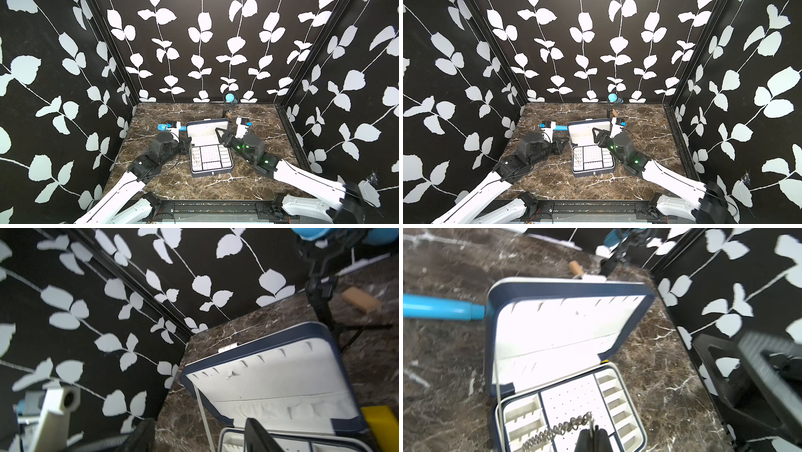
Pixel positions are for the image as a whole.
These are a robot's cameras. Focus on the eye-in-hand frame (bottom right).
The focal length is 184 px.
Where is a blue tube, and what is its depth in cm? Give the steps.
Position in the image: (407, 306)
Opposite edges: (409, 317), (410, 294)
Span in the image = √((410 − 409)² + (317 − 294)²) = 23 px
Physical span ≈ 3.4 cm
Depth = focal length × physical span ÷ span in the image = 184 × 3.4 ÷ 23 = 27.2 cm
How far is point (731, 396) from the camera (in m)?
0.177
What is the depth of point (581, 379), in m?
0.325
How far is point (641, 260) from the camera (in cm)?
82.3
